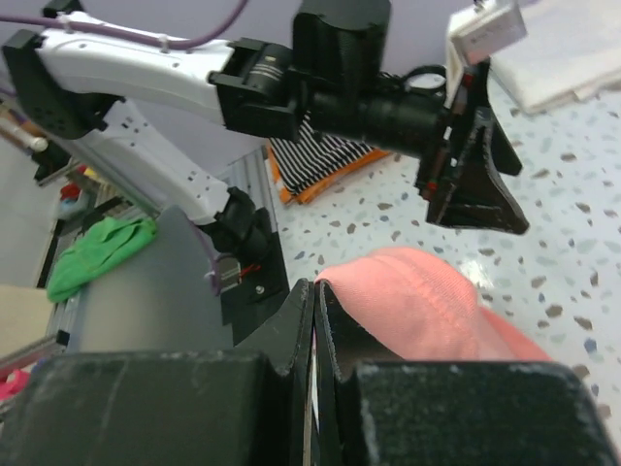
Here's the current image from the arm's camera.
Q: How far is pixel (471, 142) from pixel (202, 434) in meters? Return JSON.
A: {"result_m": 0.277}
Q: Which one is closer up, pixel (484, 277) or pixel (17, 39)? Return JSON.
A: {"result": "pixel (17, 39)"}
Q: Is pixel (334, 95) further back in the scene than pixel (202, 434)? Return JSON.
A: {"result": true}
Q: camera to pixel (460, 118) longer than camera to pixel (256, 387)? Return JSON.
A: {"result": true}
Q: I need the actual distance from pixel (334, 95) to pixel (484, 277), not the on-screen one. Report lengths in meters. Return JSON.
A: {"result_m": 0.326}
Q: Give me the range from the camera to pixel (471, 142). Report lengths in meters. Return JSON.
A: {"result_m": 0.267}
